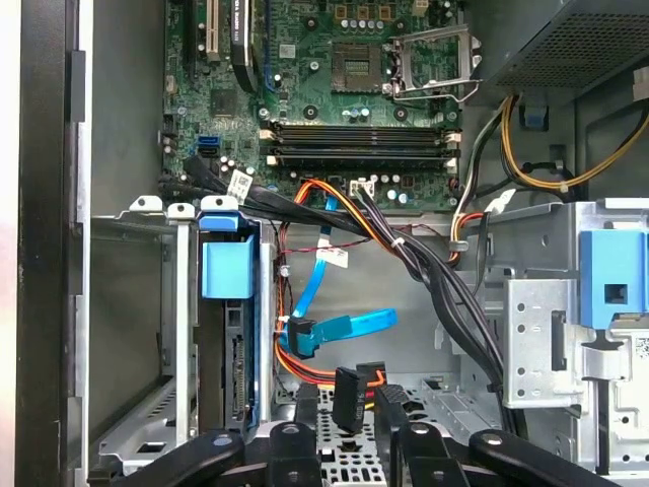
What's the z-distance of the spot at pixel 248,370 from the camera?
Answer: about 7.8 inches
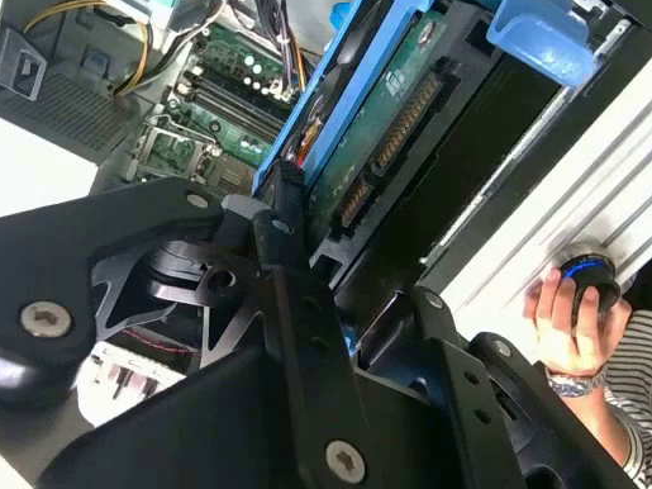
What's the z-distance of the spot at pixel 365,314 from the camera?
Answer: about 5.3 inches
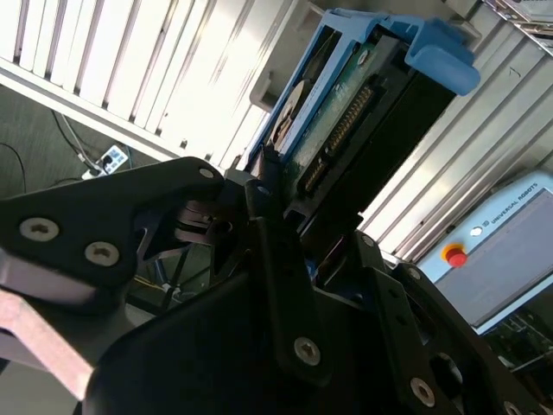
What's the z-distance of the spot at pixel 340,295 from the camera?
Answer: about 4.6 inches
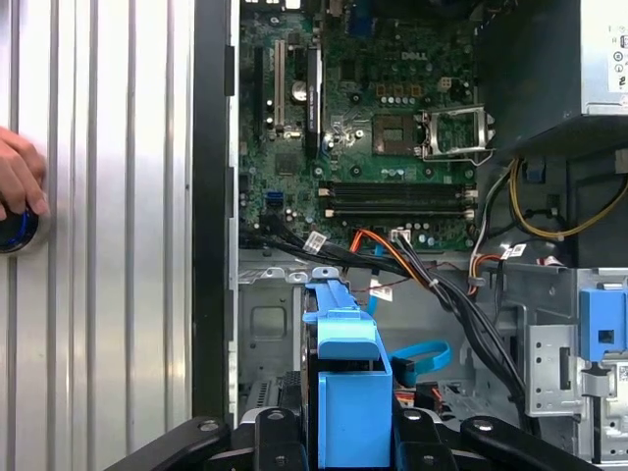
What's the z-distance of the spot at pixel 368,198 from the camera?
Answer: about 15.3 inches
